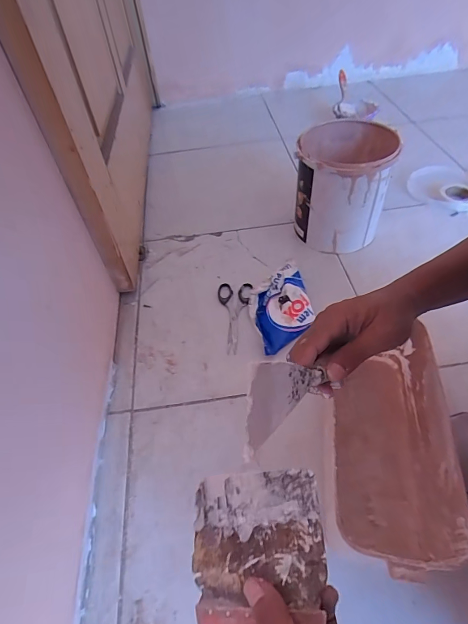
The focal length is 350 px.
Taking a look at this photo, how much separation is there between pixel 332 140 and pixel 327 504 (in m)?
0.640

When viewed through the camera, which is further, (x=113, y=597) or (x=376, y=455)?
(x=376, y=455)

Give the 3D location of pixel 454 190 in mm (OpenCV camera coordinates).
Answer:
(496, -273, 789)

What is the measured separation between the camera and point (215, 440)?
0.491 meters

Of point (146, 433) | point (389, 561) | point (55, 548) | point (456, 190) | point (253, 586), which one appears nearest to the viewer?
point (253, 586)

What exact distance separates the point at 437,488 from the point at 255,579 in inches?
9.28

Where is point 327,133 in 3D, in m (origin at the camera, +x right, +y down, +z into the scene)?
(0.182, -0.347, 0.683)

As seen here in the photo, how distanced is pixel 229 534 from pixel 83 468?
476mm

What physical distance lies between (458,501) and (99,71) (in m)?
0.808

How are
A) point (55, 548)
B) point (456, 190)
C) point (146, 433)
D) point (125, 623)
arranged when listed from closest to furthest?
1. point (125, 623)
2. point (146, 433)
3. point (55, 548)
4. point (456, 190)

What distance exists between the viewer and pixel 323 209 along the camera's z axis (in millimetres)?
650

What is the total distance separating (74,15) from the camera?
0.466 meters

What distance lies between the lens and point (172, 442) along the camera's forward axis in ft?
1.614

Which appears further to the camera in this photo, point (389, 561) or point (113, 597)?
point (113, 597)

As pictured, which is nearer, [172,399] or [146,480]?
[146,480]

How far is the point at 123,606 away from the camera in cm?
38.0

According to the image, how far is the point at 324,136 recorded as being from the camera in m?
0.683

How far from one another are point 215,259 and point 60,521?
21.62 inches

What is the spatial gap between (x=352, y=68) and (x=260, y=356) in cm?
118.9

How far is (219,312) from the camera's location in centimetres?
63.7

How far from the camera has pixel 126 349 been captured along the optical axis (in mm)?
596

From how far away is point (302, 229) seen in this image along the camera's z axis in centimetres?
72.3

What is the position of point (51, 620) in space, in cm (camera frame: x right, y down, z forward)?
(-27.6, 46.7, 53.1)
